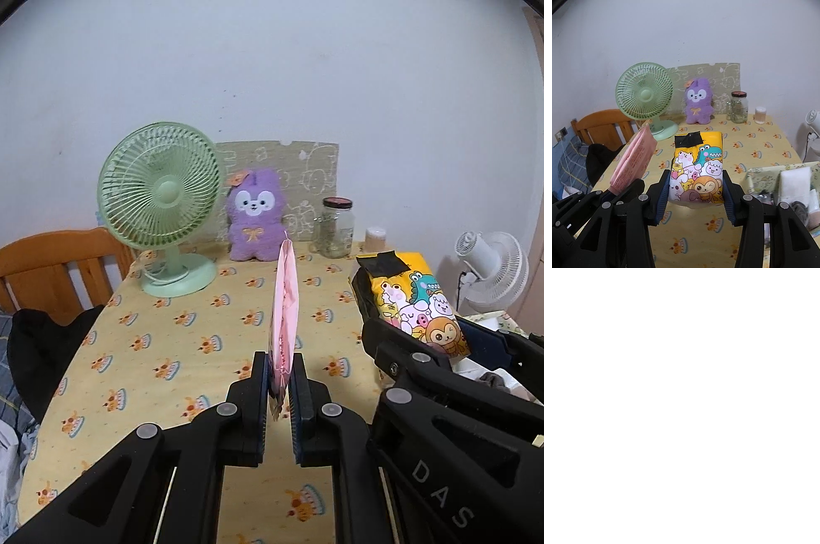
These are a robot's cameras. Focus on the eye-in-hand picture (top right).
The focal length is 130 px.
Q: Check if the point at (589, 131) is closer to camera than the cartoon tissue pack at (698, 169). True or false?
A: false
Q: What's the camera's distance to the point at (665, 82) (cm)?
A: 42.6 centimetres
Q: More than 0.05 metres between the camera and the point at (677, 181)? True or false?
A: true
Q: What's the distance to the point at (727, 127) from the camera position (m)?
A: 0.546 metres
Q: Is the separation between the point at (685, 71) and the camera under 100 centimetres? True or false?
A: true
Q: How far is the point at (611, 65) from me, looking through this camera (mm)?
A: 623 millimetres
